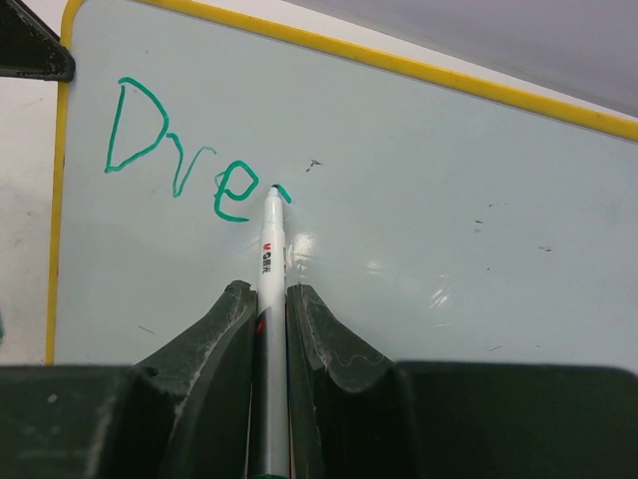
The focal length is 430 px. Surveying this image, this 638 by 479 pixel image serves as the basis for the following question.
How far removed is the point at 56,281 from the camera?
24.7 cm

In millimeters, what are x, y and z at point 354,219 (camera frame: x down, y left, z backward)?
(-9, -15, -193)

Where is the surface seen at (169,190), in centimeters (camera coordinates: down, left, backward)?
(-2.5, 7.5, -21.1)

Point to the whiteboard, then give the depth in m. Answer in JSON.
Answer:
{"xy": [478, 180], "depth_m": 0.176}

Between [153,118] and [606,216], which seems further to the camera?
[153,118]

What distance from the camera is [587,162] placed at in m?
0.165

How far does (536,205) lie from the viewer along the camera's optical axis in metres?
0.174

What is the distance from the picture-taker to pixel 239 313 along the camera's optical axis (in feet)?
0.354

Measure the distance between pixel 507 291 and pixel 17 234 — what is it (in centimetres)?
40.8

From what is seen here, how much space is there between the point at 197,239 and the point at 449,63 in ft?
1.557

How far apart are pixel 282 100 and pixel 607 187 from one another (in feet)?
0.423

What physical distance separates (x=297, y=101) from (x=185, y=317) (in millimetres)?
129

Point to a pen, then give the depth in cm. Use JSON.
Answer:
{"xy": [270, 239], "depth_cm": 16.7}

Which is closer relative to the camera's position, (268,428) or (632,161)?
(268,428)

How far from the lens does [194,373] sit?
7.1 cm

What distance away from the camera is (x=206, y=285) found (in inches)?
8.76

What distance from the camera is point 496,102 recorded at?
0.544 feet

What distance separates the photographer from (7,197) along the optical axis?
39.6 centimetres

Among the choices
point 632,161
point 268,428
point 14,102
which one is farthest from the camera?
point 14,102
